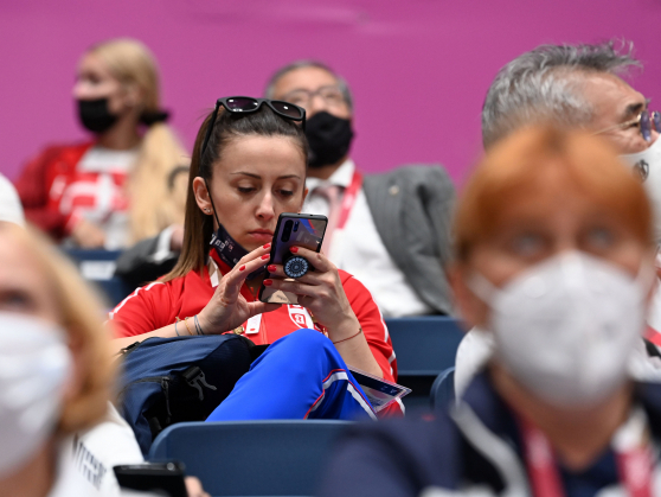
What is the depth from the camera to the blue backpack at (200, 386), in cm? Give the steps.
Edge pixels: (131, 427), (267, 345)
Physical size across the line of sight ≈ 19.6 cm
Apparent size = √((267 - 131)² + (427 - 345)²) = 159 px
Focal length ≈ 4870 px
Distance = focal length · physical size / apparent size = 4870 · 19.6 / 159 = 600.3 cm
